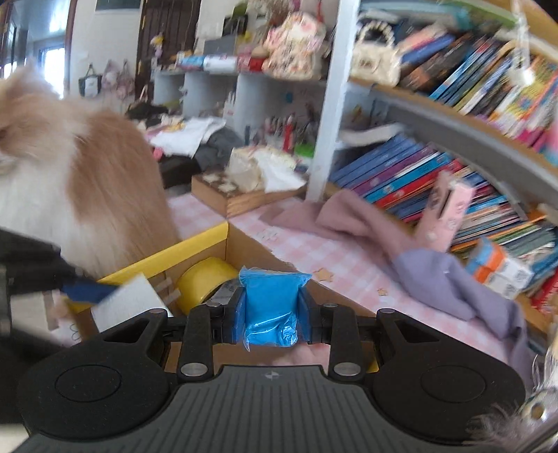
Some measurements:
> distance camera the blue packet at (270, 306)
Approximately 133 mm.
> distance camera the spot at (324, 47)
Approximately 504 mm.
> distance camera the spot at (349, 191)
Approximately 536 mm.
> distance camera the spot at (481, 133)
Approximately 379 mm.
> distance camera the spot at (464, 302)
Approximately 366 mm.
